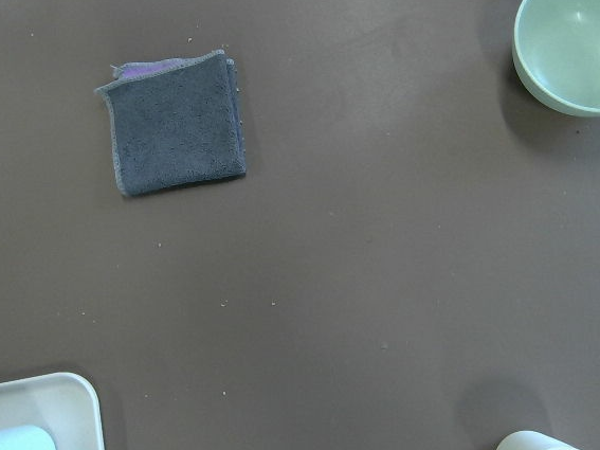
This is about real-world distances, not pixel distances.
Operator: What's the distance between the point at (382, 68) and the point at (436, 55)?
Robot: About 52mm, straight-line.
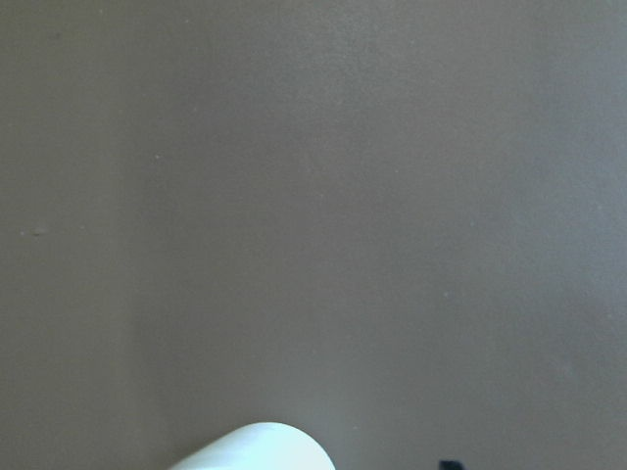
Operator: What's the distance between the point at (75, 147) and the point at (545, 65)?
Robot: About 216mm, straight-line.
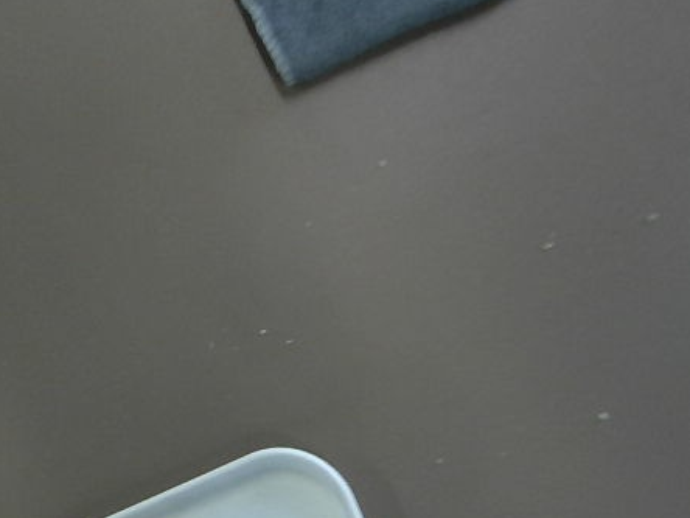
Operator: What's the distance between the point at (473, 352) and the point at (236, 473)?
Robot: About 118mm, straight-line.
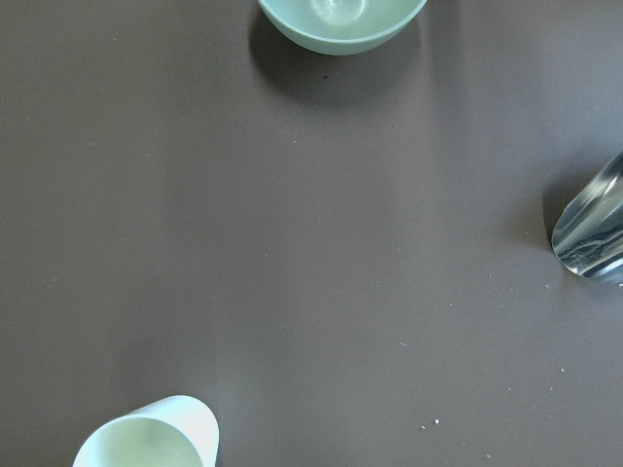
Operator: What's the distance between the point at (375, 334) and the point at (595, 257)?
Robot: About 173mm, straight-line.
